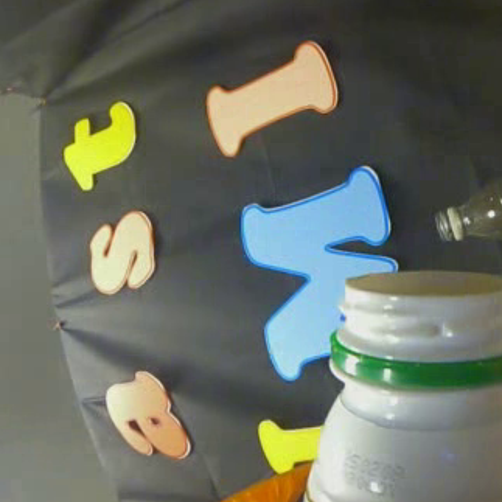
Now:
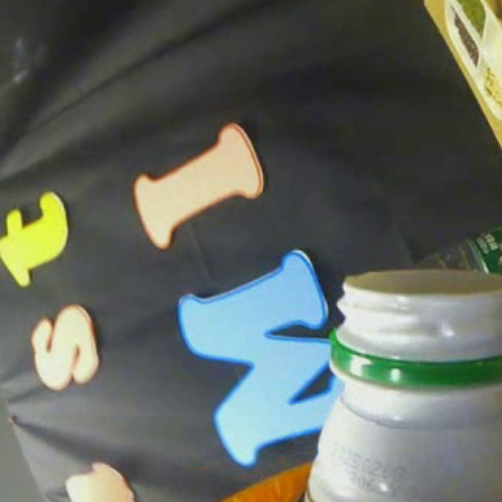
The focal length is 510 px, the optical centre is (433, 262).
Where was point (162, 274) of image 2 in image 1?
[227, 183]
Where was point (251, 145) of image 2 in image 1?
[327, 62]
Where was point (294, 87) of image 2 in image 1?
[374, 11]
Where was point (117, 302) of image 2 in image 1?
[179, 209]
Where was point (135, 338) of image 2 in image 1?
[195, 245]
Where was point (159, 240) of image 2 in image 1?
[228, 149]
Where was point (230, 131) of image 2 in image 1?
[308, 48]
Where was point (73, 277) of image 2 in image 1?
[137, 184]
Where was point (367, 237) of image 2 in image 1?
[437, 158]
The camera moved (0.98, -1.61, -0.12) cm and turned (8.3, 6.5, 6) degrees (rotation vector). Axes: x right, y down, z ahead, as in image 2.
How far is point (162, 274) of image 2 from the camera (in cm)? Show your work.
Same point in image 1: (227, 183)
Lens distortion: too large to triangulate
Depth by eye ≈ 88.9 cm
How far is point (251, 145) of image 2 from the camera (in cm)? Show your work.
Same point in image 1: (327, 62)
Lens distortion: too large to triangulate
Depth by eye ≈ 90.4 cm
